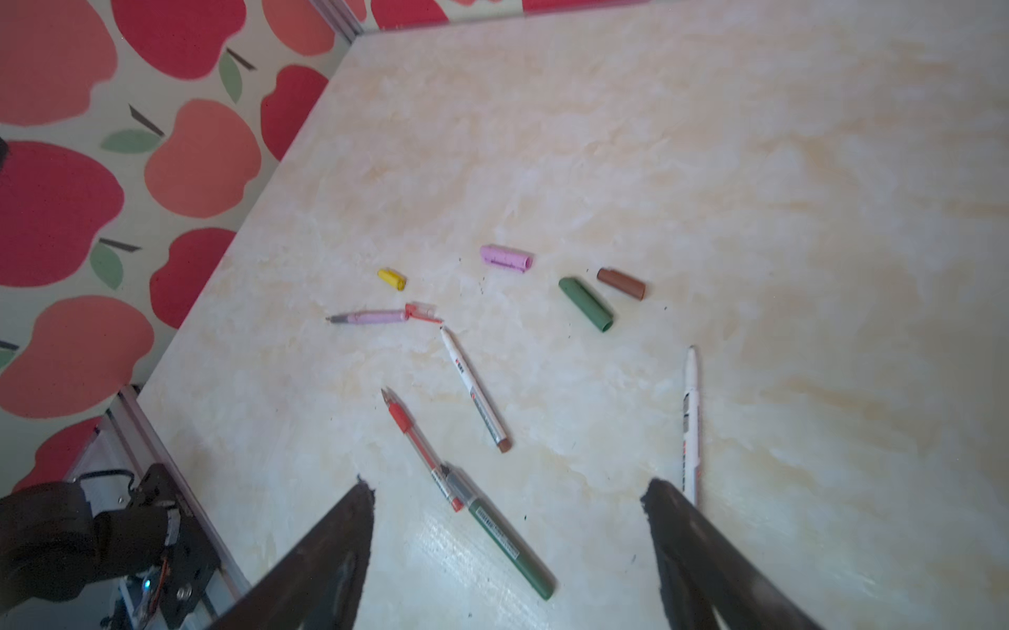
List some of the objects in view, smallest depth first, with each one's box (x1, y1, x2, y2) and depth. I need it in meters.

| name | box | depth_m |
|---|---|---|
| white marker | [681, 345, 700, 506] | 0.234 |
| green pen | [441, 464, 554, 600] | 0.258 |
| brown pen cap | [597, 268, 646, 300] | 0.286 |
| white marker | [440, 327, 511, 453] | 0.294 |
| green pen cap | [559, 277, 613, 332] | 0.309 |
| red pen | [382, 388, 464, 512] | 0.336 |
| purple pen cap | [480, 245, 532, 273] | 0.348 |
| red pen cap | [405, 302, 443, 324] | 0.382 |
| purple pen | [326, 303, 442, 324] | 0.384 |

